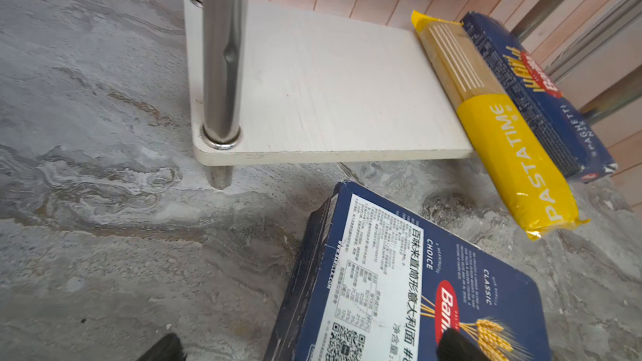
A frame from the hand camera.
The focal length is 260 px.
[INFO] the spaghetti box at column 578, row 152 horizontal offset from tool tip: right by 30.8 centimetres
[INFO] the spaghetti box at column 578, row 152 forward separation from the jaw tips along the gripper's pointing direction: 22.1 centimetres
